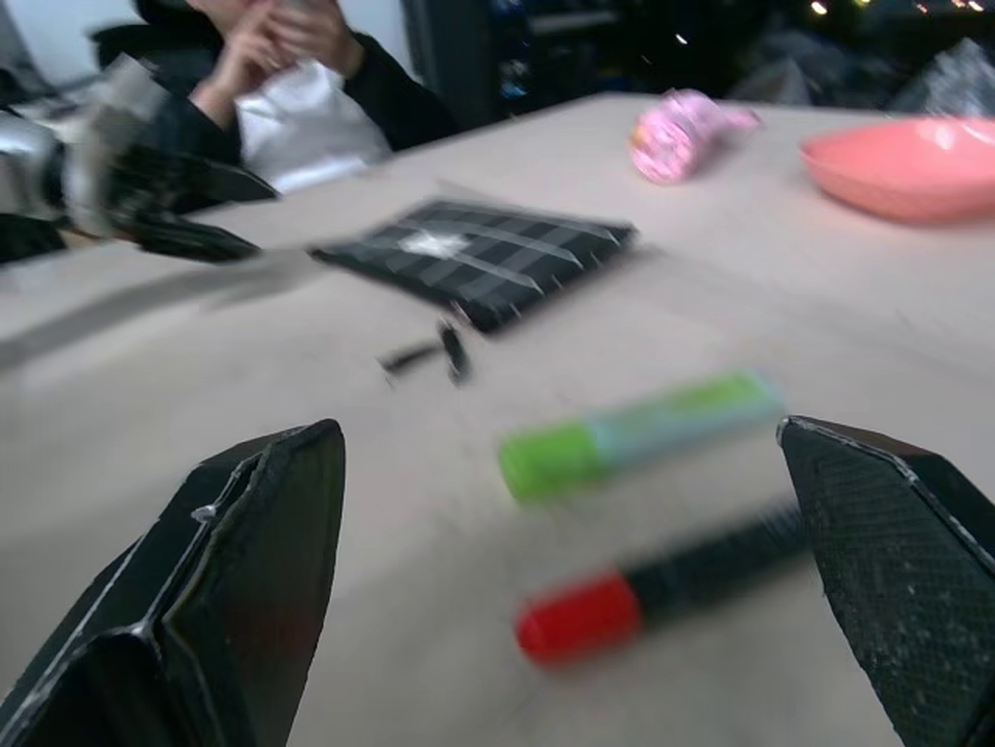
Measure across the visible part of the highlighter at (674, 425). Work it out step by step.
Actual size ≈ 11.2 cm
Edge pixels: (503, 474), (777, 397)
Apparent size = √((777 − 503)² + (474 − 397)²) = 285 px
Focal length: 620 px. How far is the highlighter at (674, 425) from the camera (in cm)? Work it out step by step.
Distance from the camera = focal length × actual size ÷ apparent size = 620 × 11.2 ÷ 285 = 24.4 cm
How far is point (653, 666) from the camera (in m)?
0.17
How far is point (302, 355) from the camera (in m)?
0.35
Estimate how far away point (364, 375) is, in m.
0.32
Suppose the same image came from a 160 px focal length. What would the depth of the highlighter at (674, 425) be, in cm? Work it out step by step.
Distance from the camera = focal length × actual size ÷ apparent size = 160 × 11.2 ÷ 285 = 6.3 cm
